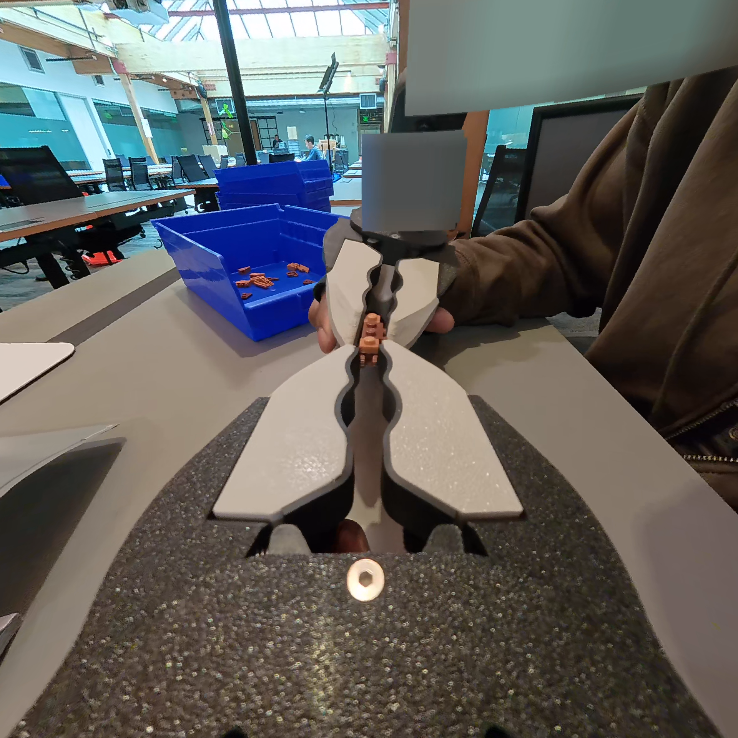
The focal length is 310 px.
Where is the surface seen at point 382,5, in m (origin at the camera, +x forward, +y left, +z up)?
(4.695, -0.207, 5.511)

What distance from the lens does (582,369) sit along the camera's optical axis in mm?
304

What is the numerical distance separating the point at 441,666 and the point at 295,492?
39 millimetres

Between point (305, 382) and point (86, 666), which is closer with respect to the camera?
point (86, 666)

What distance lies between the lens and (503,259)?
1.099 ft

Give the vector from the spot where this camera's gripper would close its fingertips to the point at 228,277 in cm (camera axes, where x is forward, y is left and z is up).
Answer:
(16.1, 13.8, 8.1)

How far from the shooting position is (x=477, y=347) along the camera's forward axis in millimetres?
343

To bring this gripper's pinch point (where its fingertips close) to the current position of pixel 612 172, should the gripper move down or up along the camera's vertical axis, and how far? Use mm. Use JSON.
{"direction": "up", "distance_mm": 182}

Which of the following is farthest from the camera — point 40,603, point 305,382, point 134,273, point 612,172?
point 134,273

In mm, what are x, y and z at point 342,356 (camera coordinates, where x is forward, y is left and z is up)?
(116, 10, 5)

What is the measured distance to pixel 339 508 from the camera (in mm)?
73

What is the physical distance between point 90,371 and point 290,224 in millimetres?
380

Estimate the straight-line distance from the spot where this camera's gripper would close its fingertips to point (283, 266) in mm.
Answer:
508

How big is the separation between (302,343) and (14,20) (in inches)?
323.70

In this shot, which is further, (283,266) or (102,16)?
(102,16)

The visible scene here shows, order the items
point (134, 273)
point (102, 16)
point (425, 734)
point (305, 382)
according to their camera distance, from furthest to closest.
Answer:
point (102, 16) > point (134, 273) > point (305, 382) > point (425, 734)

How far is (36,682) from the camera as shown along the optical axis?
0.130 metres

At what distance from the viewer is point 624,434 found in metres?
0.234

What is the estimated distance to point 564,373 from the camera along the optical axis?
29.9cm

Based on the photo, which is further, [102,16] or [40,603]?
[102,16]

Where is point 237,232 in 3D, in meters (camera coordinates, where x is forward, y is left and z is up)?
(0.544, 0.230, 0.239)

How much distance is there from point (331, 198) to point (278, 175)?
2.260 feet

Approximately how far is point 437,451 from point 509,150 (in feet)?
6.085

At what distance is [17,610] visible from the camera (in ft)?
0.496

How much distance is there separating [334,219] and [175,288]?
0.291m

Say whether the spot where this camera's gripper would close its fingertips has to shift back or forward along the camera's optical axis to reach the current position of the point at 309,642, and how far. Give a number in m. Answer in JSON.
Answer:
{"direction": "back", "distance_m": 0.101}

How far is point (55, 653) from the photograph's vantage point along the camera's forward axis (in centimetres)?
13.8
